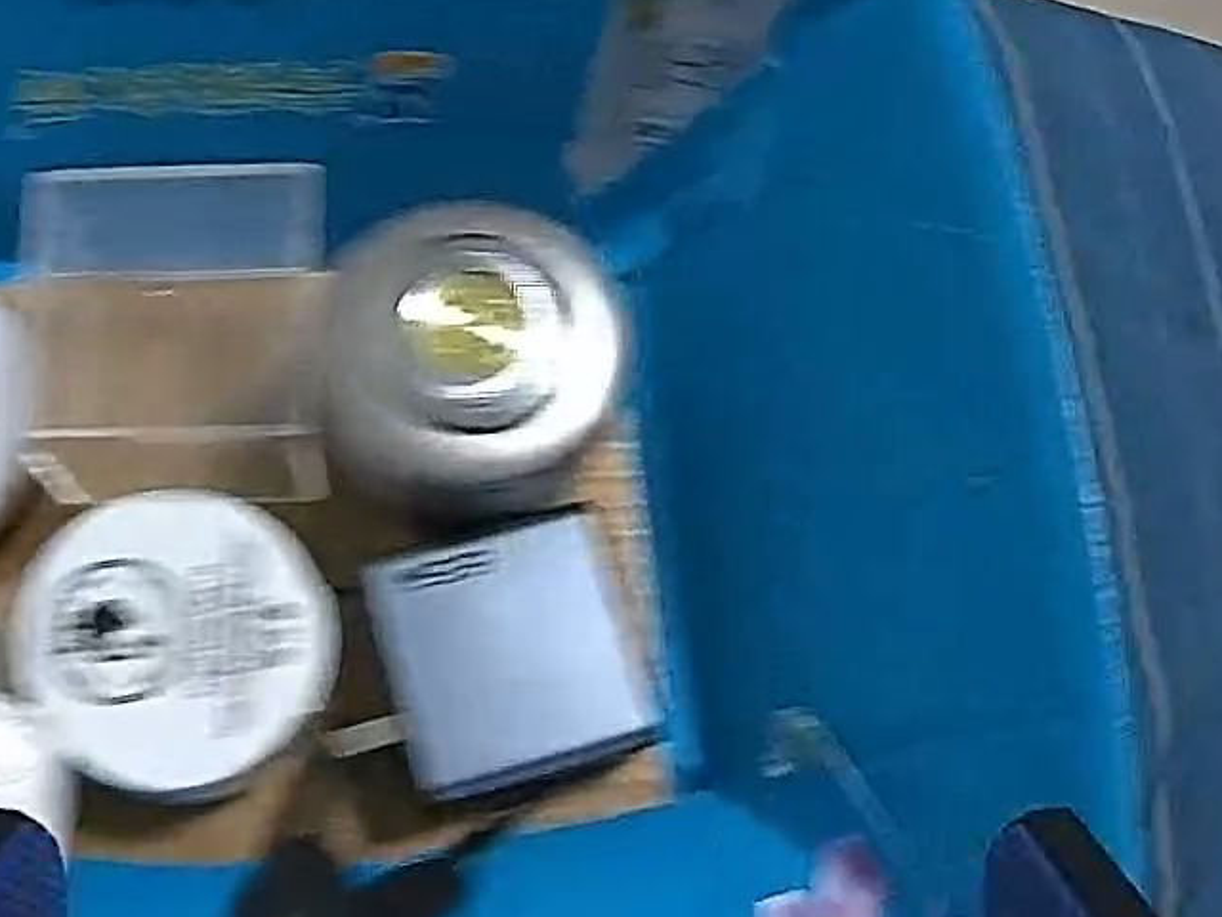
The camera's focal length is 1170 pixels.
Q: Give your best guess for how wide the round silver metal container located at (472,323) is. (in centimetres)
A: 6.3 centimetres
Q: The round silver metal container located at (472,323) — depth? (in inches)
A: 9.7 inches
